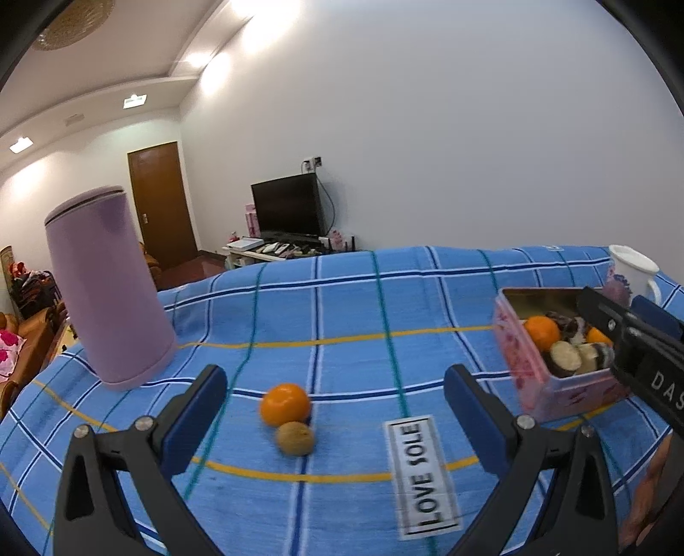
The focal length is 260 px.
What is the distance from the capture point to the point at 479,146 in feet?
3.169

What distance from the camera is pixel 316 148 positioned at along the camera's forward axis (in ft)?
5.348

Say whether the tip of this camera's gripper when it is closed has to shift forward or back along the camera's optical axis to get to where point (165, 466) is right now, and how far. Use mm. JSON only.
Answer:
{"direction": "back", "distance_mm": 78}

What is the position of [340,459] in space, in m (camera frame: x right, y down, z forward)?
(0.004, 0.117, 0.156)

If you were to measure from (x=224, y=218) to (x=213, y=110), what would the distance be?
4.677ft

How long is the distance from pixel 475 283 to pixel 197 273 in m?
3.680

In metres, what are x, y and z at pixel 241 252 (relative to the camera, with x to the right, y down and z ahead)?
(-0.789, -0.343, 2.096)

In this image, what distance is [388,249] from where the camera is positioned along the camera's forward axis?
35.2 centimetres

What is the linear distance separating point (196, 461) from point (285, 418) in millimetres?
84

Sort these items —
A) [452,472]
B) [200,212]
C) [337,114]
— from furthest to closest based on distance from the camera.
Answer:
[200,212], [337,114], [452,472]

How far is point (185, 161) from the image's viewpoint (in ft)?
10.958

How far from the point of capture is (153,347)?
0.256 meters

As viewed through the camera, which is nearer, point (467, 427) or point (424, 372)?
point (467, 427)

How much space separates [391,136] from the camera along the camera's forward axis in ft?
4.104

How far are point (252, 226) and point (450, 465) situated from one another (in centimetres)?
248.5

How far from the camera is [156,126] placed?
284.5cm

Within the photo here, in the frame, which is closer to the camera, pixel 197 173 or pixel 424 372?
pixel 424 372

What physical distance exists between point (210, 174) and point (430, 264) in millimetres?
3424

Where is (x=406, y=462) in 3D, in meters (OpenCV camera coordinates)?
(0.048, 0.115, 0.145)

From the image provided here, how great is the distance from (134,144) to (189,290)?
4371 mm

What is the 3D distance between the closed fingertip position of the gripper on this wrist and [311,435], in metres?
0.075

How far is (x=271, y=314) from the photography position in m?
0.313

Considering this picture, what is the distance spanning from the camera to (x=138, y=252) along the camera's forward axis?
0.249m

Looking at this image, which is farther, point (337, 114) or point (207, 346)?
point (337, 114)

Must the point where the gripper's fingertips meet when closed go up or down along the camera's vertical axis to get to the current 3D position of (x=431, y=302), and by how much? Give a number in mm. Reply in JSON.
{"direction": "up", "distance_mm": 23}

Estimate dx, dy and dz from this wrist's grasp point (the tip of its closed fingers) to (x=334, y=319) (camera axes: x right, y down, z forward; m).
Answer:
(0.000, -0.004, 0.171)

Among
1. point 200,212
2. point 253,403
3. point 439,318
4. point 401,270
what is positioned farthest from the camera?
point 200,212
